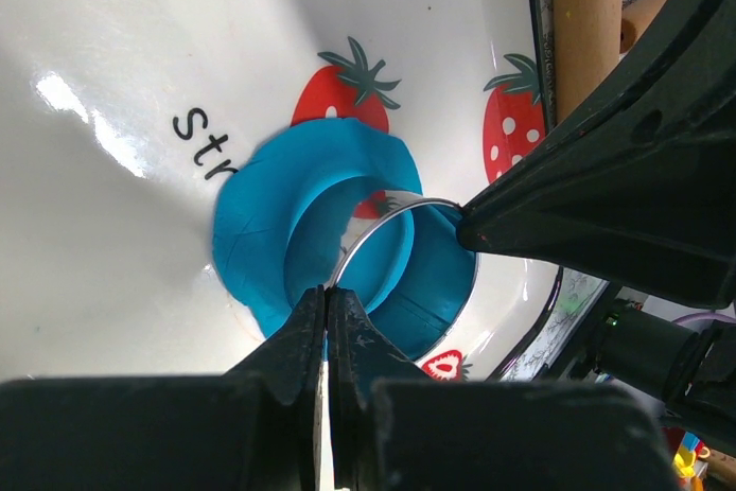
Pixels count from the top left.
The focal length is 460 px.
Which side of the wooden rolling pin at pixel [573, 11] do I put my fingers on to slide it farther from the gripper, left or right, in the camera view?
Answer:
Left.
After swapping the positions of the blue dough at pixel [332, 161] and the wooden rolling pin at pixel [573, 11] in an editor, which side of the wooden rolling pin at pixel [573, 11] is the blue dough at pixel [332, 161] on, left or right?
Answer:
Right.
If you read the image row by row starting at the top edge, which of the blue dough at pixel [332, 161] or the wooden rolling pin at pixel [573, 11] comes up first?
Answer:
The wooden rolling pin.
